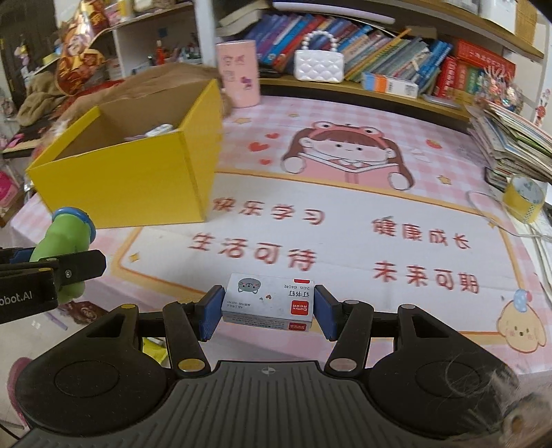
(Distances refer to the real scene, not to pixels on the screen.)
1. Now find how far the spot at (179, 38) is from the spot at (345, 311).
44.4 inches.
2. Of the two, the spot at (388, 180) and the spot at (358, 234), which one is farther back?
The spot at (388, 180).
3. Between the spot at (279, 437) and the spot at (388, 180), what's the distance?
14.7 inches.
